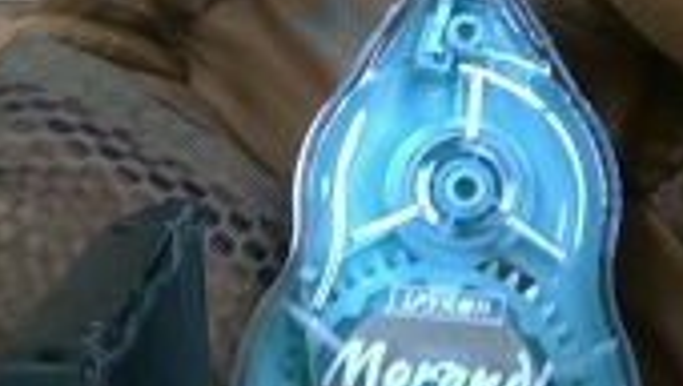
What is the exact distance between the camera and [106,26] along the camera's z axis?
150mm

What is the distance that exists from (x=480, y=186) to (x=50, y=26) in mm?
81

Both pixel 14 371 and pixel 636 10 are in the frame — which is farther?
pixel 636 10

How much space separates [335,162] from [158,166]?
3.9cm

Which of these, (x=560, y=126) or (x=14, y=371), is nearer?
(x=14, y=371)

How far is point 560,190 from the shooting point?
9.0cm

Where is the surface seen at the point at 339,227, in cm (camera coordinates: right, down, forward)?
(0.0, 0.4, 9.1)

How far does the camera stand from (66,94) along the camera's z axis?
0.410ft

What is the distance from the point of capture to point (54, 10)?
14.1 cm

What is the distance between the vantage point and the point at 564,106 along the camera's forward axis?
0.298 feet

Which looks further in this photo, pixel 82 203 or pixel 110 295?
pixel 82 203

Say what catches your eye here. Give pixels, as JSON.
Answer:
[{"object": "teal see-through correction tape dispenser", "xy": [451, 315]}]

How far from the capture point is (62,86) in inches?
4.94

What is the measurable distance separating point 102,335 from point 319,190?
30 mm

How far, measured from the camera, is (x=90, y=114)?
12.4 centimetres

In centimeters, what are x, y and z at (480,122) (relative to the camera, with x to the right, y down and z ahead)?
(1.4, -0.7, 9.0)

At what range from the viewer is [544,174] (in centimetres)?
9.0

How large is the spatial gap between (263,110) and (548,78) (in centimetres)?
9.7
